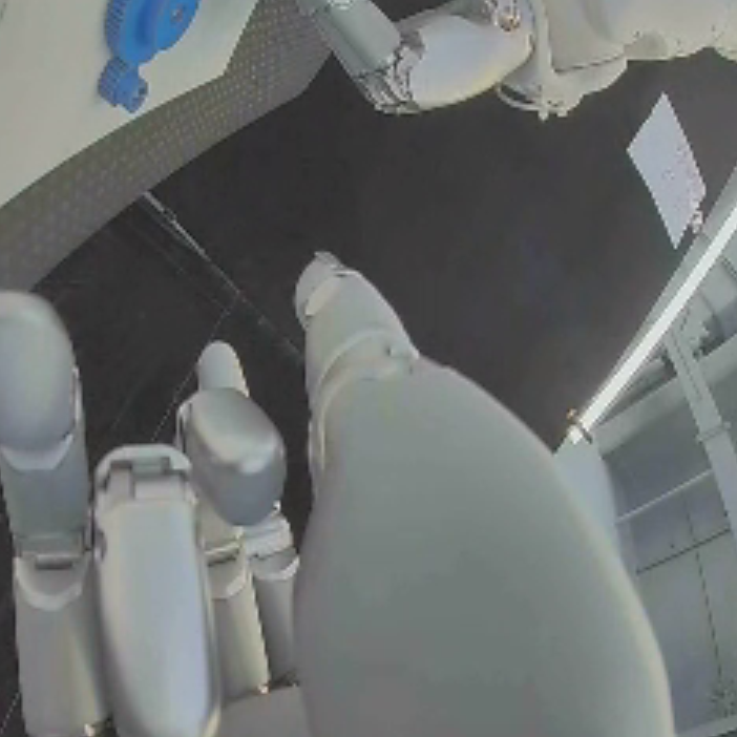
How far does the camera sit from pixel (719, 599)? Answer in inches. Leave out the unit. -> 71.0
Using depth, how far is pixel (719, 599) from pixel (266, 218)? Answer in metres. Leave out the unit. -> 2.724
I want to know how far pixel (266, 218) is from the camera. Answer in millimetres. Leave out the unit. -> 871
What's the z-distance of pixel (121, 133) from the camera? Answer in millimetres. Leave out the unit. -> 235
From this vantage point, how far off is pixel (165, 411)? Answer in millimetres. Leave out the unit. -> 757
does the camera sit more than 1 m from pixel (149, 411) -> no
